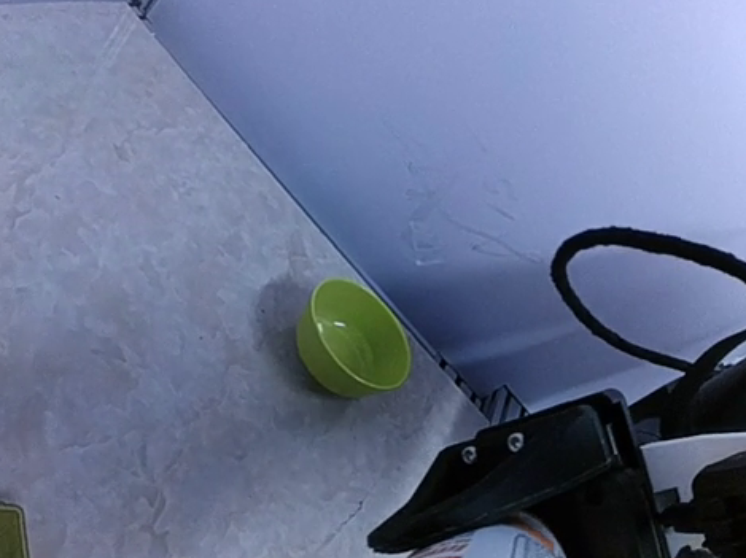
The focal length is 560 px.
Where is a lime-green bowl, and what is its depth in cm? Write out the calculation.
Position in the image: (353, 342)
Endpoints: (310, 302), (395, 386)
Size in pixels = sqrt((395 - 310)^2 + (386 - 302)^2) = 120 px
Real size ≈ 10.6 cm
Depth = focal length * real size / size in pixels = 560 * 10.6 / 120 = 49.5 cm
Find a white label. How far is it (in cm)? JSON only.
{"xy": [519, 557], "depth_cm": 11.8}
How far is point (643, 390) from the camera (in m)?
0.689
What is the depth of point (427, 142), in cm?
63.8
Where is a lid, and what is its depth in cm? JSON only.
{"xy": [3, 557], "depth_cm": 20.5}
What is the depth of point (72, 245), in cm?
35.7
